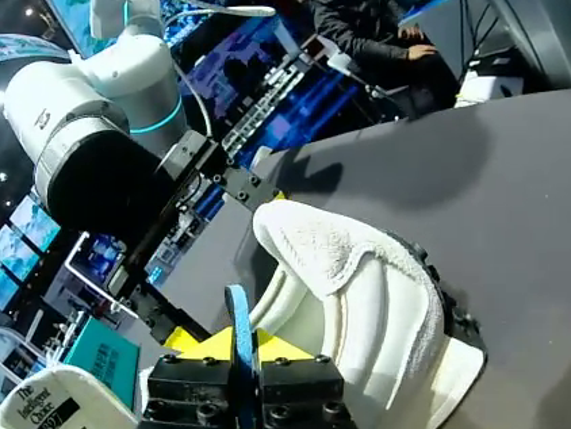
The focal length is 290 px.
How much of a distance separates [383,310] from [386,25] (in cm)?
134.2

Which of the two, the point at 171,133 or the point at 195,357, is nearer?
the point at 195,357

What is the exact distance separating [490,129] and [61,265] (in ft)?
20.60

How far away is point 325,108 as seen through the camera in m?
2.42

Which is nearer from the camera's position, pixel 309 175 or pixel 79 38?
pixel 309 175

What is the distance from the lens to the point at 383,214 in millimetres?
257

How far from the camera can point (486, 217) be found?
161 mm

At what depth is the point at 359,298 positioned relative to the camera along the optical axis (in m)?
0.09

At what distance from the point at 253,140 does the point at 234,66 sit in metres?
0.72

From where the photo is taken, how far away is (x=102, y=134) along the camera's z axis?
0.418 feet

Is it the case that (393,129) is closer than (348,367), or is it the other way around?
(348,367)

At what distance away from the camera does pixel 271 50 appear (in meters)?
2.32

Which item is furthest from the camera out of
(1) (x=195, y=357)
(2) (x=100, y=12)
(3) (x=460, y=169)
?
(2) (x=100, y=12)

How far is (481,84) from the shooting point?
579 mm

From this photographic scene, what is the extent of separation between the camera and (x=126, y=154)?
151mm

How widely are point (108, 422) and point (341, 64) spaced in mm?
1748

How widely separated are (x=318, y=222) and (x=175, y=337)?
5.05 inches

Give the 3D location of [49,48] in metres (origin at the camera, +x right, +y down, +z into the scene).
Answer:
(-3.744, -2.835, 2.865)

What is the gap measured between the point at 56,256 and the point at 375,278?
6.23 meters

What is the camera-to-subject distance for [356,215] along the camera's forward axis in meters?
0.29

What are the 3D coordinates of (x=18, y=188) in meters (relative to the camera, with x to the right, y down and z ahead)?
(-5.109, -0.581, 3.710)

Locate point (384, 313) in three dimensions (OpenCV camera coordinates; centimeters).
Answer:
(3.6, 3.4, 9.3)

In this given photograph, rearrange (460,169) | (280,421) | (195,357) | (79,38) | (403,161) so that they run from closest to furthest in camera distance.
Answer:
(280,421)
(195,357)
(460,169)
(403,161)
(79,38)
